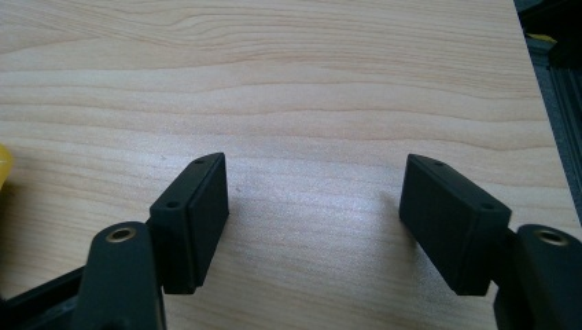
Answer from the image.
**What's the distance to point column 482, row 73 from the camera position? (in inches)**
Approximately 5.6 in.

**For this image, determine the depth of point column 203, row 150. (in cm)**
Roughly 12.1 cm.

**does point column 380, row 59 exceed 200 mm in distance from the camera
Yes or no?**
no

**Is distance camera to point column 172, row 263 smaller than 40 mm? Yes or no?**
no

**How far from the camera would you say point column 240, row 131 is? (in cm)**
Maybe 12.5 cm.

